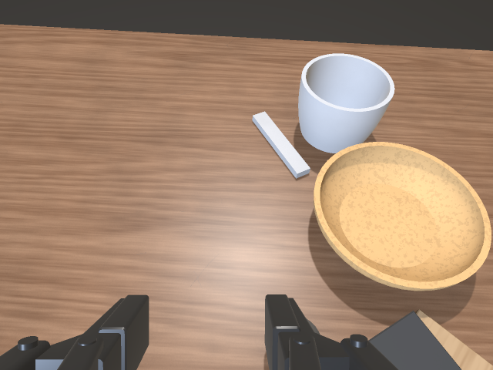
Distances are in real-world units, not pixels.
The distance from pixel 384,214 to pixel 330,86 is 14.6 cm.
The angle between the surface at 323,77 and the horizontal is 85 degrees.
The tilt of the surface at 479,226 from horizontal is 79 degrees.
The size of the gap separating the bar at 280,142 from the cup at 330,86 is 1.8 cm.
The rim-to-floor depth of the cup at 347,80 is 5.6 cm.
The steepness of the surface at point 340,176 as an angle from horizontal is 43 degrees.
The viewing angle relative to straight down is 37 degrees.
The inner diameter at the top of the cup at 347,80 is 7.4 cm.
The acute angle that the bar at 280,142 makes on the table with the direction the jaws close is 63 degrees.
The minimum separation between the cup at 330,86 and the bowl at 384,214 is 1.2 cm.
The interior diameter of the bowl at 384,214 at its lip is 12.1 cm.
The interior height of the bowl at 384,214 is 2.6 cm.
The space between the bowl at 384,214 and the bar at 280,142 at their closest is 2.4 cm.
